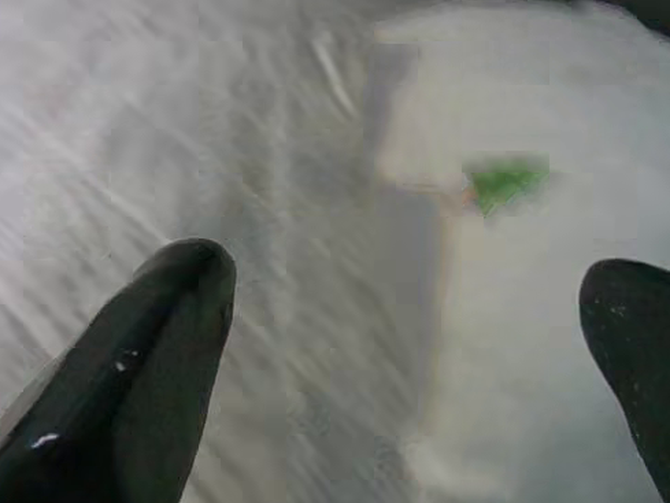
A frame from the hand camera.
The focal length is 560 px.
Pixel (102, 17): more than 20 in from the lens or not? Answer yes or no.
yes

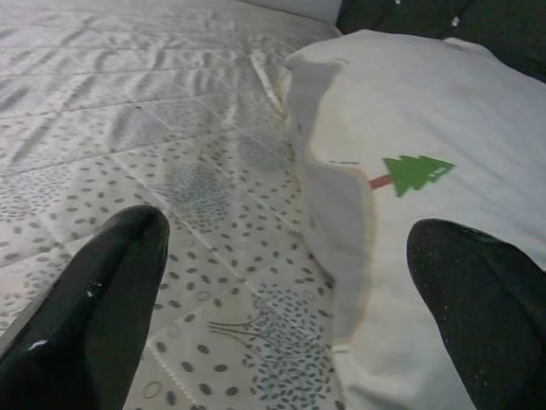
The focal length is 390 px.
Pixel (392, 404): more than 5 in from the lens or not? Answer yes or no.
yes

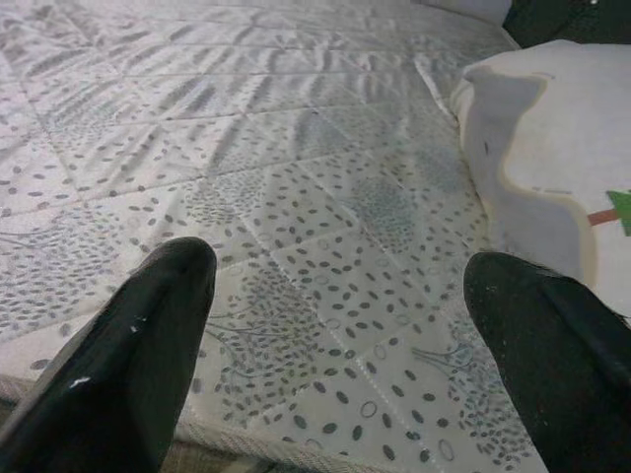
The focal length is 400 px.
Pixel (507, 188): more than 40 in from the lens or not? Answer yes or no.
no

